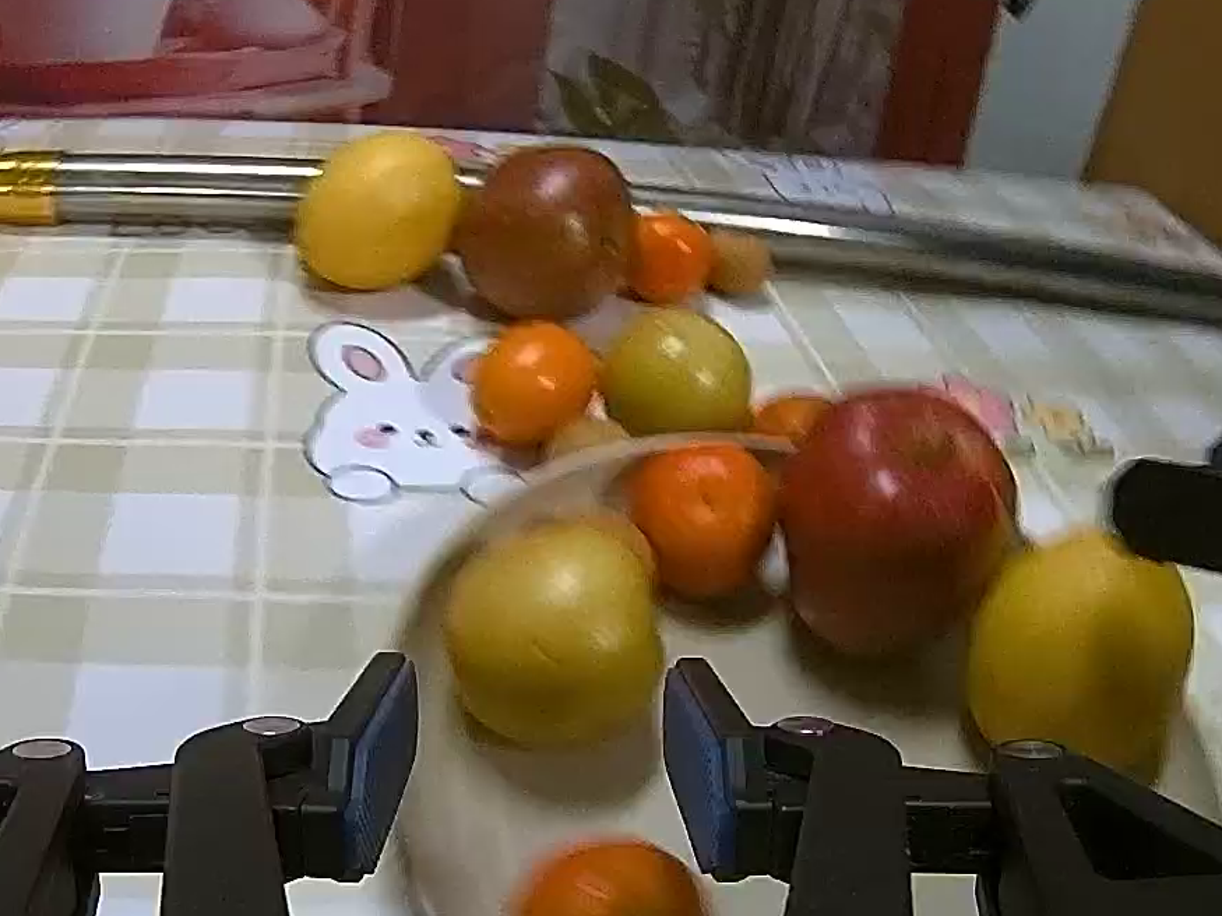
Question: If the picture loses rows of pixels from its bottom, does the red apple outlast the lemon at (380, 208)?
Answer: no

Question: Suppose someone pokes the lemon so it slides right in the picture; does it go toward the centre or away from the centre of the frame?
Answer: toward the centre

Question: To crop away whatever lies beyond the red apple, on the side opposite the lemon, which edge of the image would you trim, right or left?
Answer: right

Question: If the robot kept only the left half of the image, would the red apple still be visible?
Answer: no

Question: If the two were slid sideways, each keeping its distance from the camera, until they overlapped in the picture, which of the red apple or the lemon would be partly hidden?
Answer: the lemon

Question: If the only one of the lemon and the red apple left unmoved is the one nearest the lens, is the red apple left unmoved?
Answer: yes

